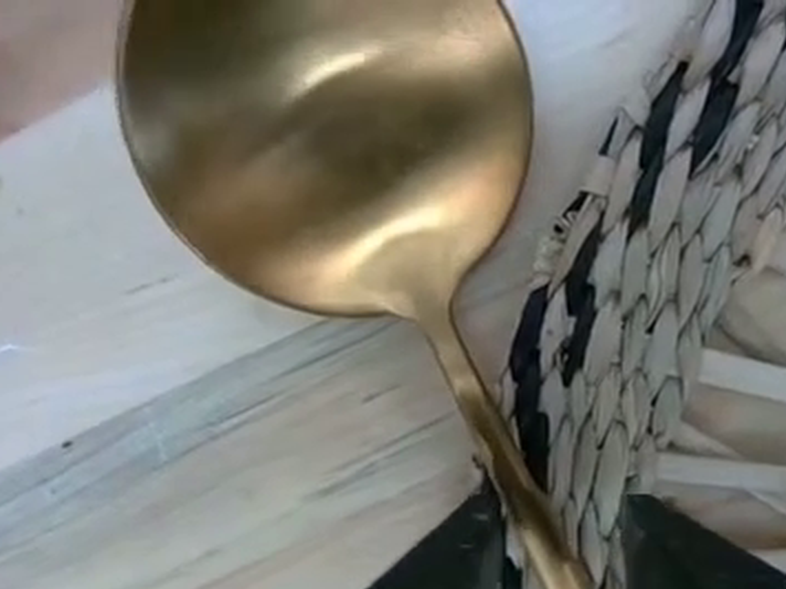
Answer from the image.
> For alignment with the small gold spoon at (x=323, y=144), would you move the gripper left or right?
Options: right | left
left
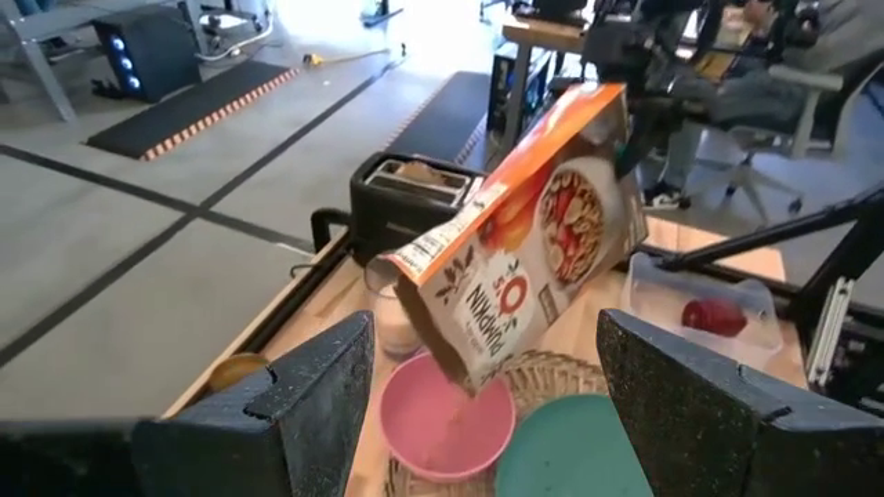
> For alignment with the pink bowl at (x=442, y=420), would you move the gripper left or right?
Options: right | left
left
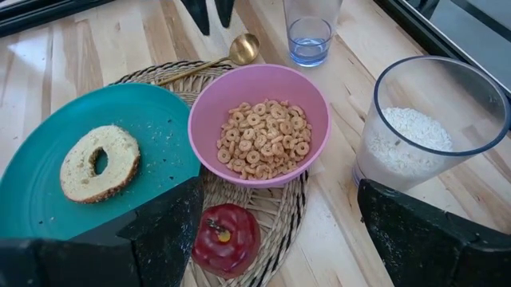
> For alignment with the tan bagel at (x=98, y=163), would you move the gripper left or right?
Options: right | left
left
